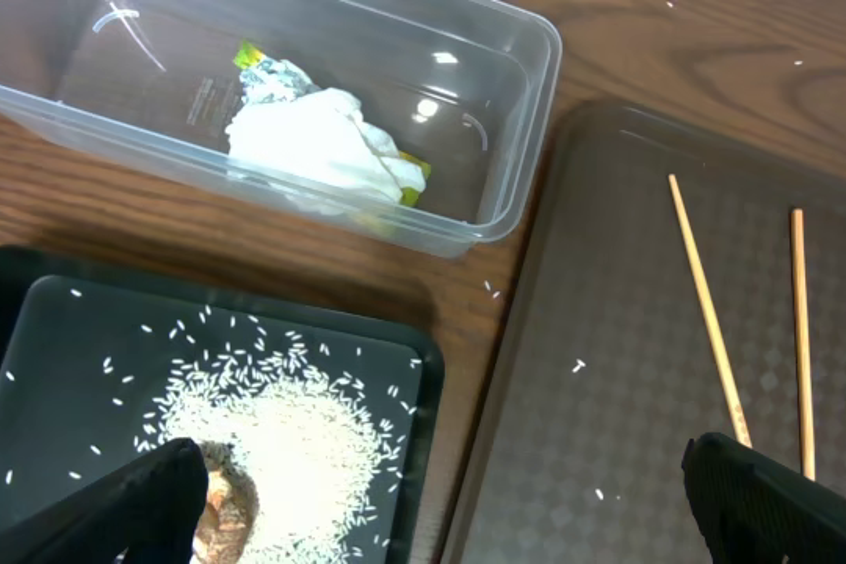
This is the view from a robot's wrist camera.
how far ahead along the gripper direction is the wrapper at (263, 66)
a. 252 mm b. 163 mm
a
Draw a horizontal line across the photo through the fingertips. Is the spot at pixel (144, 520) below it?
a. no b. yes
b
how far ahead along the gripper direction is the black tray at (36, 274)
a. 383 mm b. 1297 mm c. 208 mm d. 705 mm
c
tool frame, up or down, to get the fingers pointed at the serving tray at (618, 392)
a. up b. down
b
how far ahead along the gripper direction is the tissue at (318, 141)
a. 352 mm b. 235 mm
b
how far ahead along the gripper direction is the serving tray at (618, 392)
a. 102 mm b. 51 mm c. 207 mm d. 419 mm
c
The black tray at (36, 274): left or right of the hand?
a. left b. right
a
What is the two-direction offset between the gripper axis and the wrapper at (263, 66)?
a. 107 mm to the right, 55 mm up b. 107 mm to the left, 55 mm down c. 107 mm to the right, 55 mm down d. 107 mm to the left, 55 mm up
d
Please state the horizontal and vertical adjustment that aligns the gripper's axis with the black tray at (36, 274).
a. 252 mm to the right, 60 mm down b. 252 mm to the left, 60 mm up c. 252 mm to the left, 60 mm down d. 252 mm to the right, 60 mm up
c
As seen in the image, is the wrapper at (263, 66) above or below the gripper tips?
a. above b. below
a
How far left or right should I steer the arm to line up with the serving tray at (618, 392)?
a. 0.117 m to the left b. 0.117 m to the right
b
